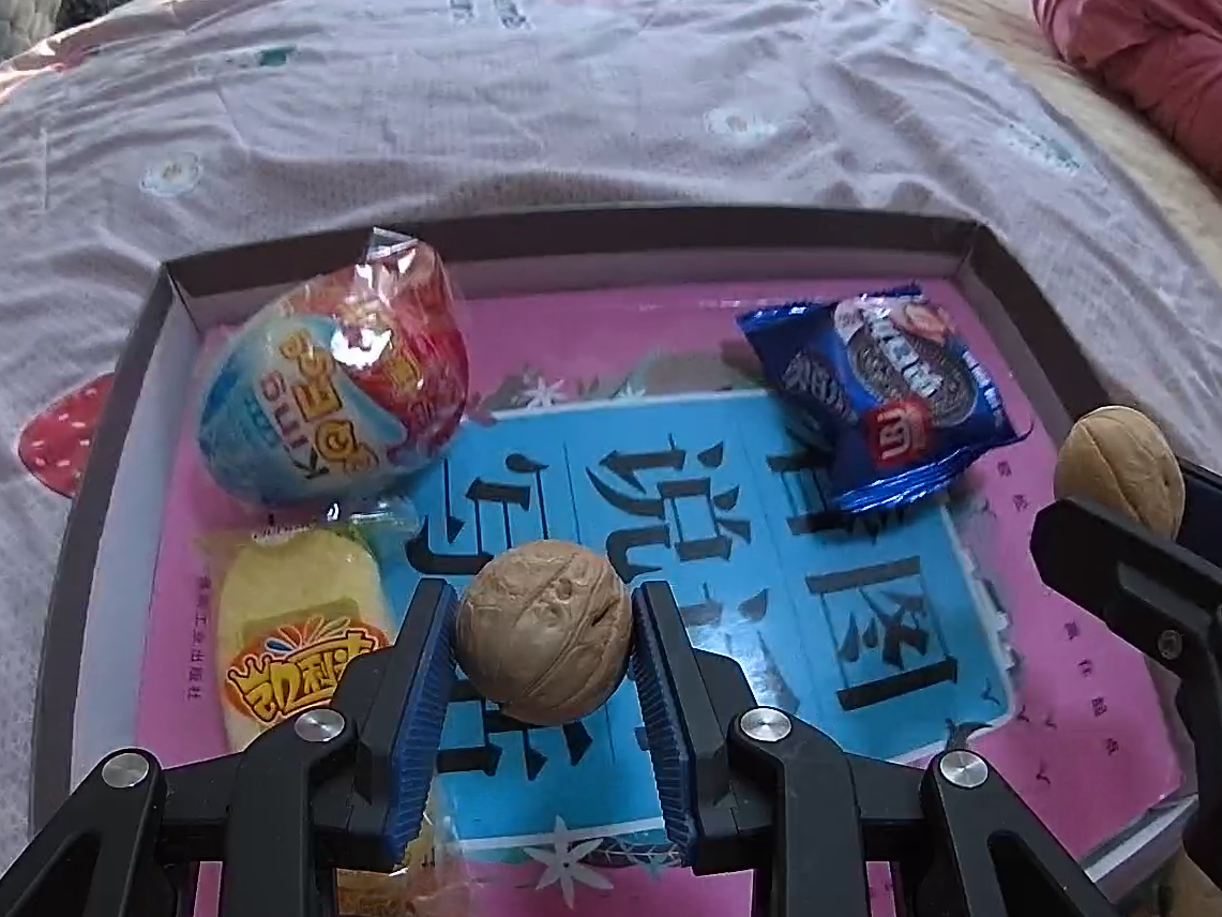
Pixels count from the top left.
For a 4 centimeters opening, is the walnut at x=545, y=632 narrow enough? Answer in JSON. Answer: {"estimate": true}
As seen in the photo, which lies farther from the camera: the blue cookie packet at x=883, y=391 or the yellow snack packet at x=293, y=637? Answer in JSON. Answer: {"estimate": "blue cookie packet"}
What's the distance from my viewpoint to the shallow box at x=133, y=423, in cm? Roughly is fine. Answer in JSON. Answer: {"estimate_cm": 16}
